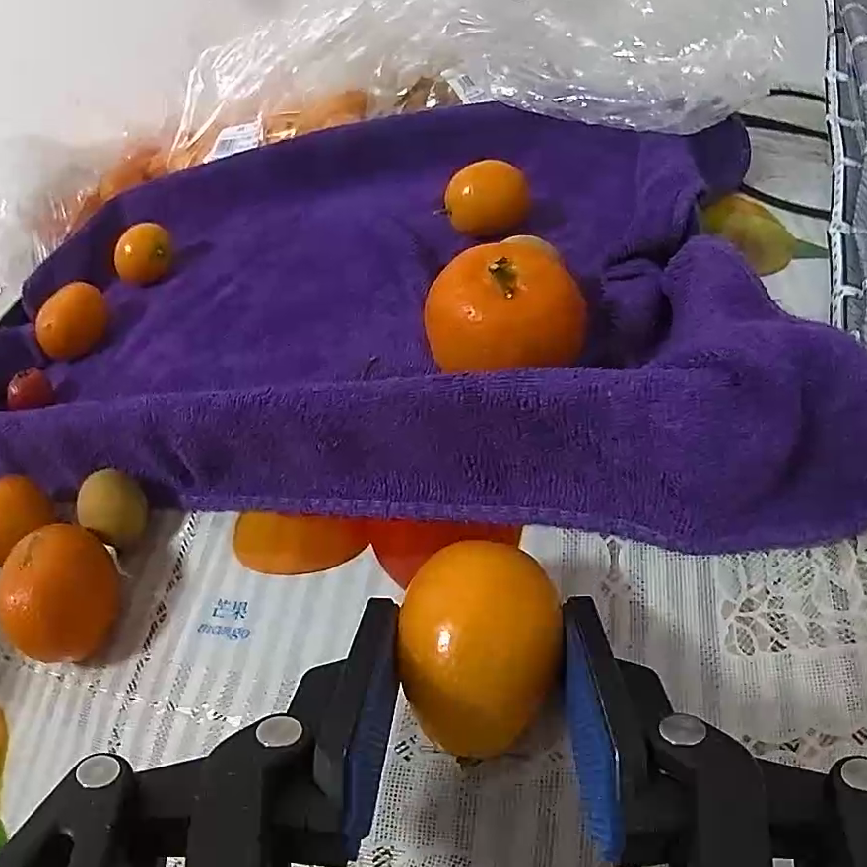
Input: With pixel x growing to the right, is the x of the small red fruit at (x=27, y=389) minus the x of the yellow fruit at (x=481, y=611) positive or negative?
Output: Negative.
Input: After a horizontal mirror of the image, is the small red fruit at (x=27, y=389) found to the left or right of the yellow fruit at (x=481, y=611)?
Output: Right.
